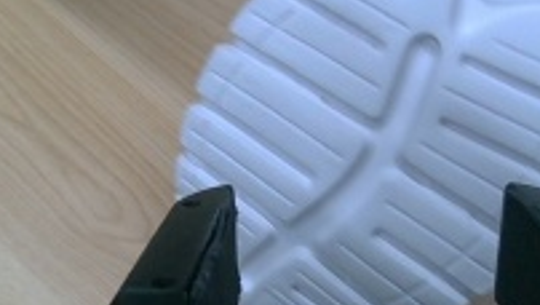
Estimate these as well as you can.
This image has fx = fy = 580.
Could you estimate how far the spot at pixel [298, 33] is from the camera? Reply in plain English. Along the camera's viewing axis, the spot at pixel [298, 33] is 15.4 centimetres out.
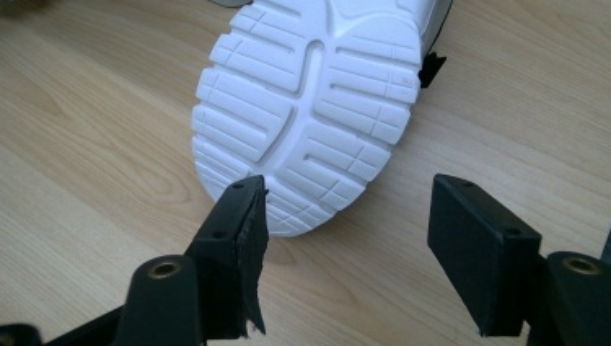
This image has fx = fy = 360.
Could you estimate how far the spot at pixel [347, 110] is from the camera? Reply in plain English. Along the camera's viewing axis, the spot at pixel [347, 110] is 15.3 centimetres out.
